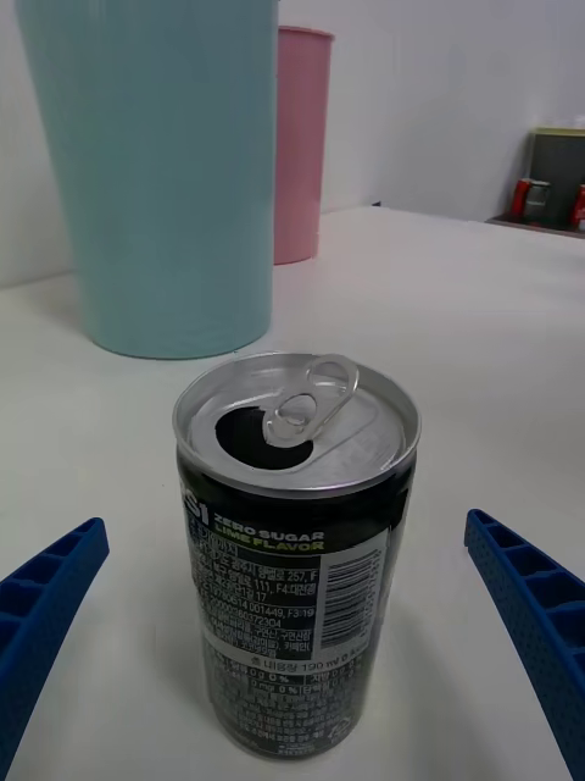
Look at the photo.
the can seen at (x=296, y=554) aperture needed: 4.7 cm
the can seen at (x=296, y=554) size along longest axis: 11.2 cm
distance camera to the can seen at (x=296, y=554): 9.1 cm
